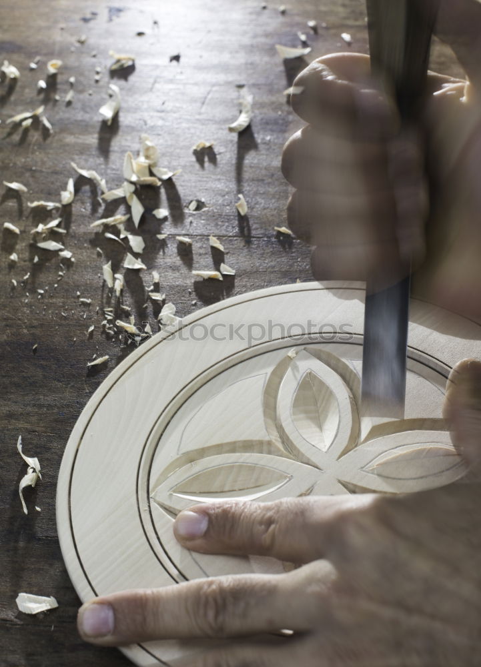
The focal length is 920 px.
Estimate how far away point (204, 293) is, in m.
0.322
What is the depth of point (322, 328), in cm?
29.8
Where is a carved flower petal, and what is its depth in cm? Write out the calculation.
Position in the image: (235, 480)
Edge pixels: (153, 491), (320, 471)
Size in the image = √((320 − 153)² + (491 − 471)²) = 168 px
True size ≈ 4.9 cm
Distance from the camera = focal length × true size / size in the image = 920 × 4.9 / 168 = 26.8 cm
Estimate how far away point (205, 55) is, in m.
0.419
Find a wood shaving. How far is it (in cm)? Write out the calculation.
Position in the image: (243, 111)
Edge pixels: (238, 131), (246, 87)
Size in the image = √((246 − 238)² + (131 − 87)²) = 45 px
True size ≈ 1.9 cm
Distance from the camera = focal length × true size / size in the image = 920 × 1.9 / 45 = 38.8 cm
